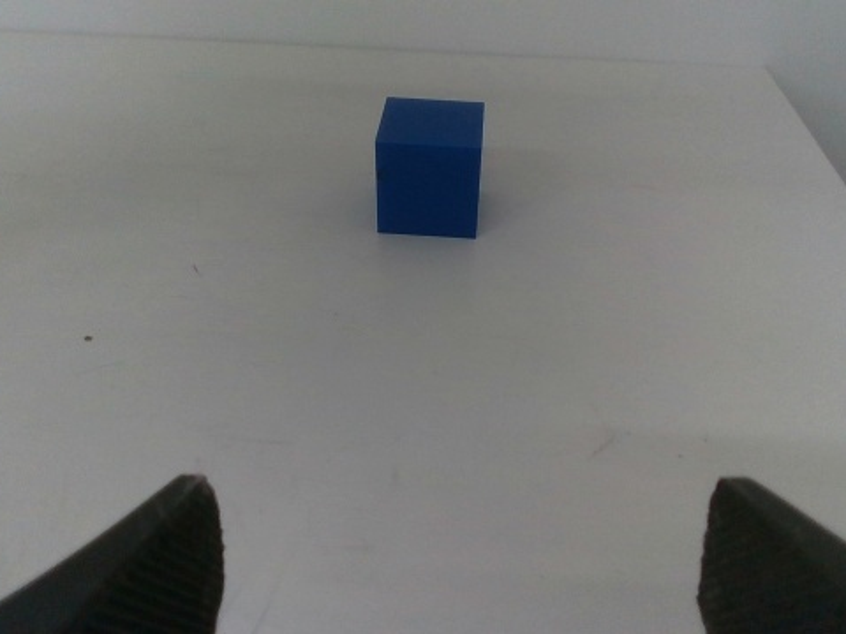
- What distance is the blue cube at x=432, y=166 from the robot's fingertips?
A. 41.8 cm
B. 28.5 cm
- B
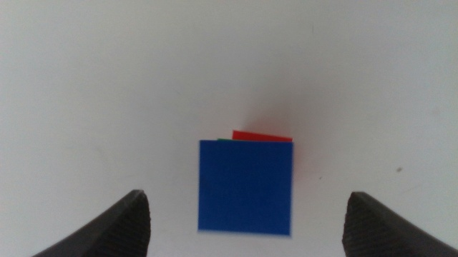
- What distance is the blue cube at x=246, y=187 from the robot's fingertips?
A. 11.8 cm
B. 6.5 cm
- B
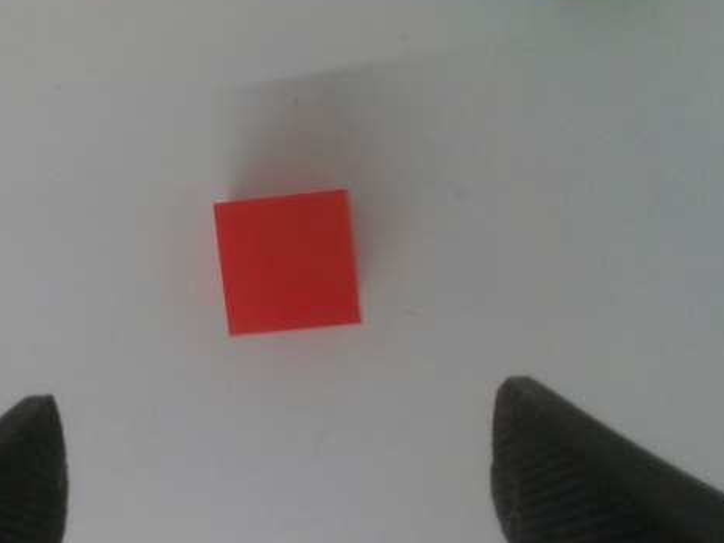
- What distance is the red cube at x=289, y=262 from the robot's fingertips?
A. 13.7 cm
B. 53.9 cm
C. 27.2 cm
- A
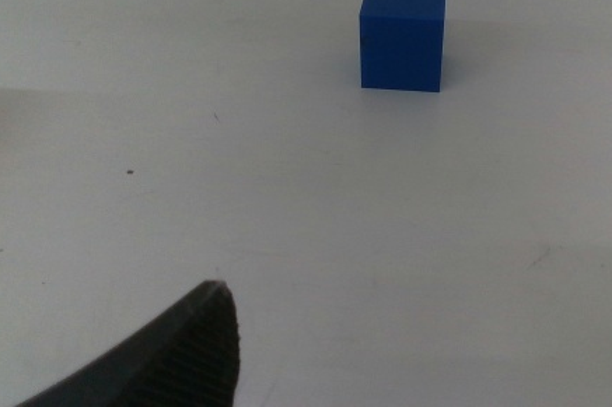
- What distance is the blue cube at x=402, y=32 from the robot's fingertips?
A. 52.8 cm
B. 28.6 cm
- B
